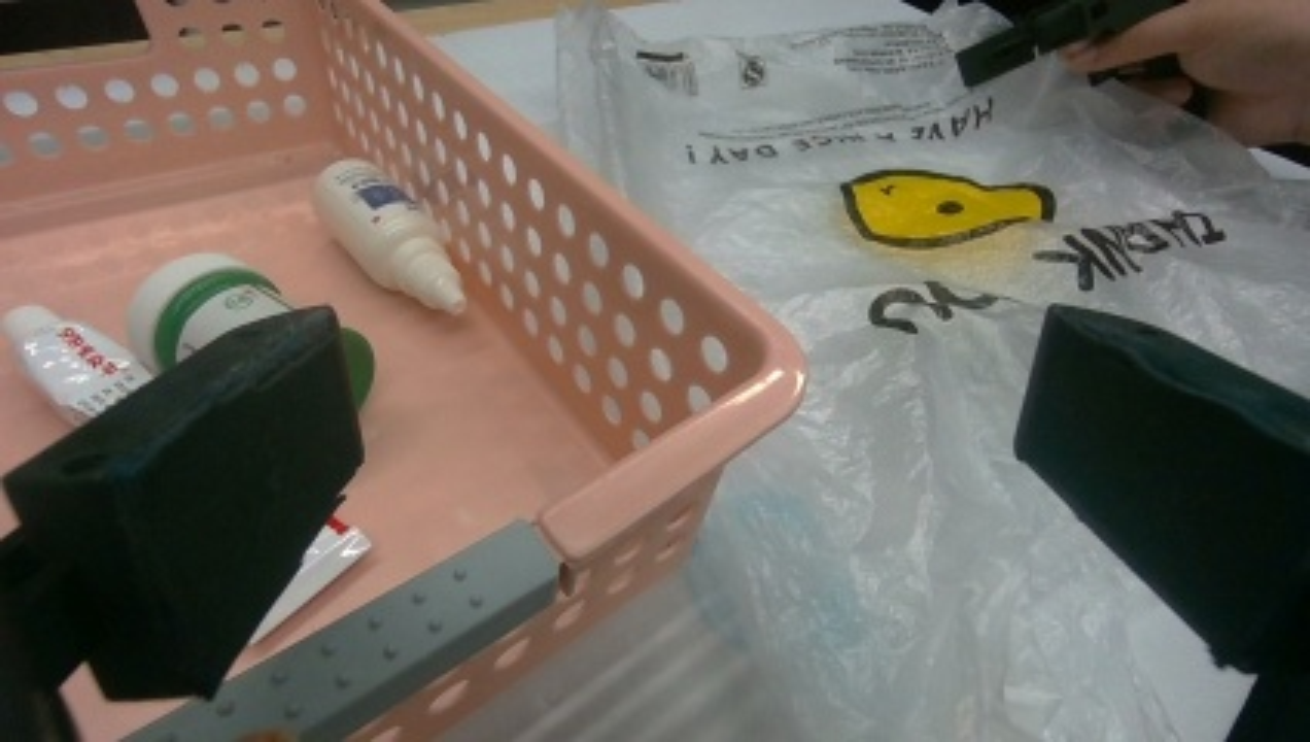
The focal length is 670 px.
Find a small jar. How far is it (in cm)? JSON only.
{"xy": [205, 295], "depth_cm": 18.4}
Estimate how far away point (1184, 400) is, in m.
0.07
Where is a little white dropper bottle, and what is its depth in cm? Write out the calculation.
Location: (378, 224)
Edges: (365, 269), (422, 212)
Apparent size = √((422 - 365)² + (269 - 212)²) = 81 px
Real size ≈ 2.9 cm
Distance = focal length · real size / apparent size = 670 · 2.9 / 81 = 24.0 cm
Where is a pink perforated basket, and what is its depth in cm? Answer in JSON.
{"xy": [566, 409], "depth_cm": 22.0}
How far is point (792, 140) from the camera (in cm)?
37.9
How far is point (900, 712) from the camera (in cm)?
17.1
